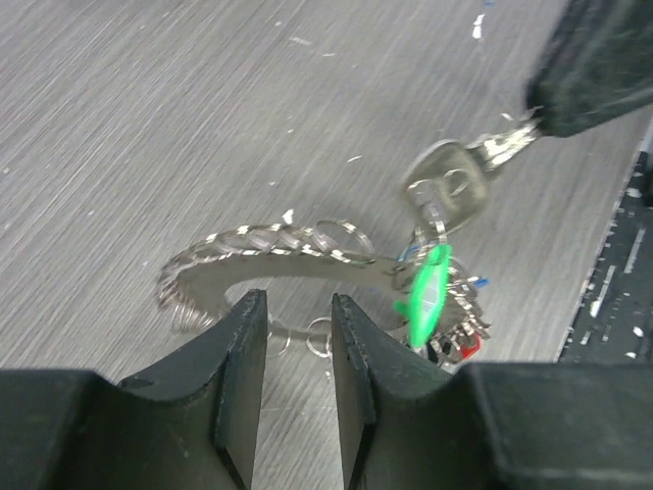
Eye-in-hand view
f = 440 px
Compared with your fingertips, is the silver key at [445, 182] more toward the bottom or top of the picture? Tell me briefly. The silver key at [445, 182] is nearer the top of the picture than the fingertips.
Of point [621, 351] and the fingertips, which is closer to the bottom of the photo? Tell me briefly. Point [621, 351] is nearer the bottom of the photo than the fingertips.
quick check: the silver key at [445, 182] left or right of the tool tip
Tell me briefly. That's right.
